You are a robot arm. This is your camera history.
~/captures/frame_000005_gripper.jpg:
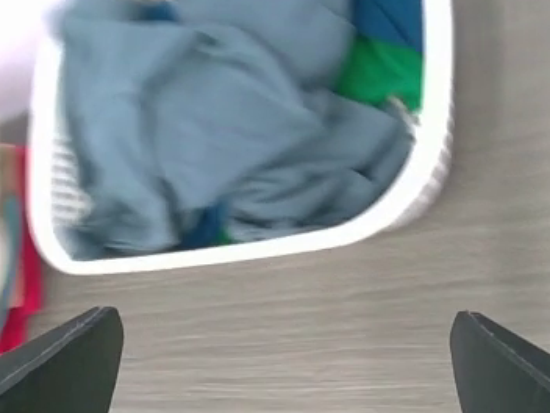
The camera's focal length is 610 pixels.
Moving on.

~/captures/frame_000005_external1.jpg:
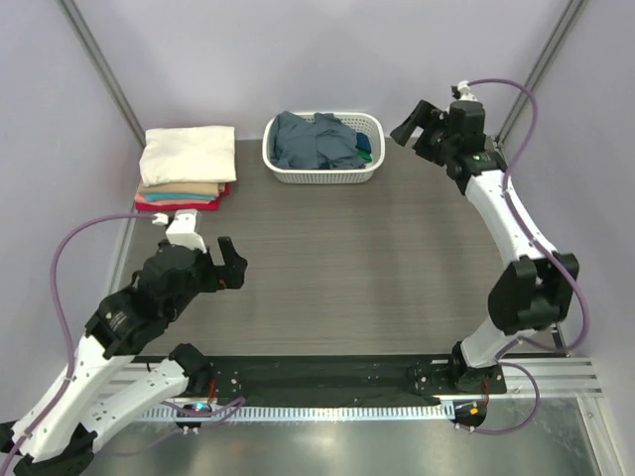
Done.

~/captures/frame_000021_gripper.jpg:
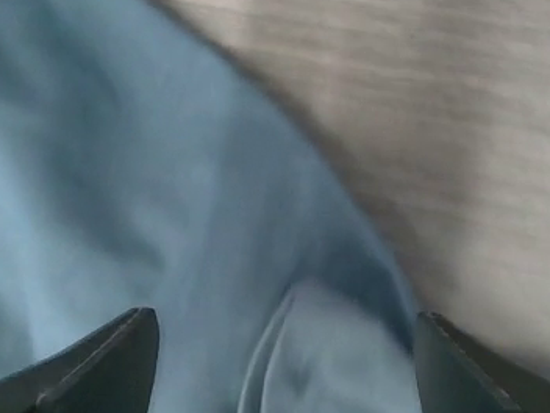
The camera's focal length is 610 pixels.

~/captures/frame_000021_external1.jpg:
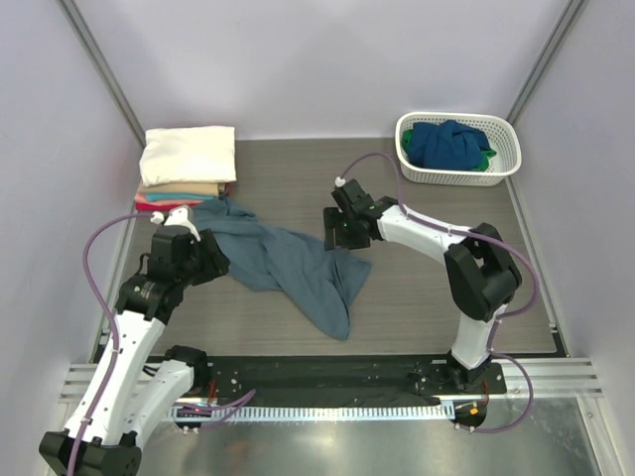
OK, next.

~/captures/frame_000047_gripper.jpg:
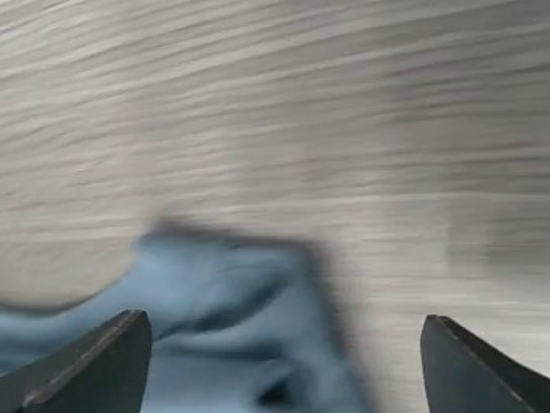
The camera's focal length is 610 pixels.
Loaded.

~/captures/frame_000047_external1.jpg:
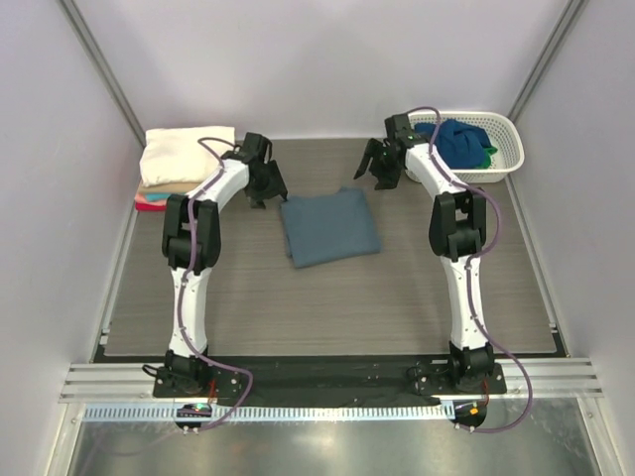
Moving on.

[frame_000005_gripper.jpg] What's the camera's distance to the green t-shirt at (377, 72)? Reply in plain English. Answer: The green t-shirt at (377, 72) sits about 41.2 cm away.
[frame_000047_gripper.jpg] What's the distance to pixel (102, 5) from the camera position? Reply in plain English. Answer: Its depth is about 18.8 cm.
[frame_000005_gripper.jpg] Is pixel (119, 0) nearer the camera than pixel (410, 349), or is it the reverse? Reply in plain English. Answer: Pixel (410, 349) is nearer.
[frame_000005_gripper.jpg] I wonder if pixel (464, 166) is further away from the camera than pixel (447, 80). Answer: yes
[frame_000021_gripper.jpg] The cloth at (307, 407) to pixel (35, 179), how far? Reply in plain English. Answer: It's about 10.5 cm.
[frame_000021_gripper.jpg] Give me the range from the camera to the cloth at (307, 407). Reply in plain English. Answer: Looks like 18.3 cm.
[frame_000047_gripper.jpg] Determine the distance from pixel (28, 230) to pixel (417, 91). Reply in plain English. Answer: Roughly 17.1 cm.
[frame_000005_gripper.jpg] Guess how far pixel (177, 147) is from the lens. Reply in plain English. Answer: It's about 43.0 cm away.
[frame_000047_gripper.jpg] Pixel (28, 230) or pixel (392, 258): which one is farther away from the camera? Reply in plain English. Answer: Pixel (28, 230) lies farther out.
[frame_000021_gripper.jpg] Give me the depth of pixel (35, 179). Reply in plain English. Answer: Around 17.9 cm.
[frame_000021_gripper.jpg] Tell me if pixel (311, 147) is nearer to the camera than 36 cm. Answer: yes
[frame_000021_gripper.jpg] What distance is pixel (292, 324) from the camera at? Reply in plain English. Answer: Roughly 17.8 cm.
